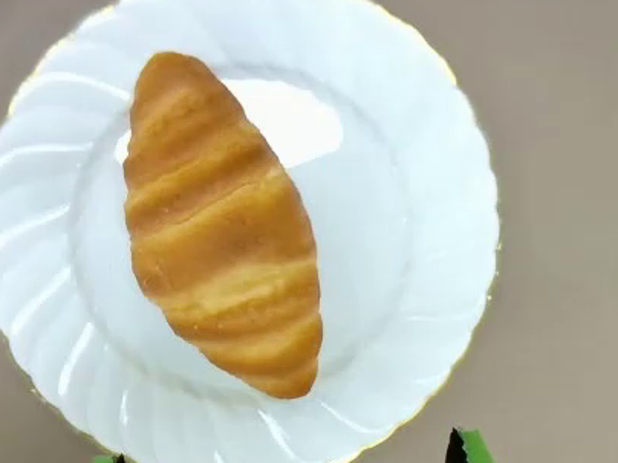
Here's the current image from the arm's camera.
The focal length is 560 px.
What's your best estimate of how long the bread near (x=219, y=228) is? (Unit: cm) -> 12.7 centimetres
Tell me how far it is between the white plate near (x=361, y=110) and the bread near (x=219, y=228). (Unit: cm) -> 8.2 centimetres
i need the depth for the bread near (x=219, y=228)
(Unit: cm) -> 18.8 centimetres
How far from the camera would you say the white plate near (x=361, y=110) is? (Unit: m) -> 0.214 metres
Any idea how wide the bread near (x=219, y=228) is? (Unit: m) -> 0.065 metres
